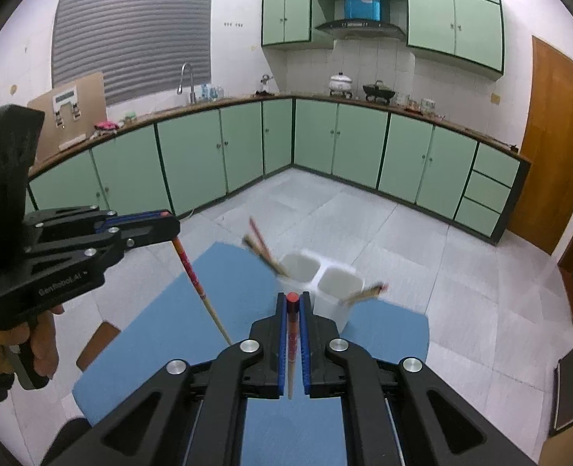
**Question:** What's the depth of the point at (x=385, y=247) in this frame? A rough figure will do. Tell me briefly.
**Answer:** Relative to the camera, the point at (x=385, y=247) sits at a depth of 142 cm.

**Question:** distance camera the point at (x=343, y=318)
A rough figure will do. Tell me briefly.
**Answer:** From the lens, the point at (x=343, y=318) is about 38 cm away.

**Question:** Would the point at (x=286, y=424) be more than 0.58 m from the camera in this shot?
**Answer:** nope

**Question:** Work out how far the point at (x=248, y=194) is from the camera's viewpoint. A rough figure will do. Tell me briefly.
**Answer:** From the viewpoint of this photo, the point at (x=248, y=194) is 197 cm away.

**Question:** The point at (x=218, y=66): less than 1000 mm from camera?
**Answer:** nope

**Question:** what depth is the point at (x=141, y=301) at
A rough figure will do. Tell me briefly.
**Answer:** Along the camera's viewing axis, the point at (x=141, y=301) is 104 cm out.

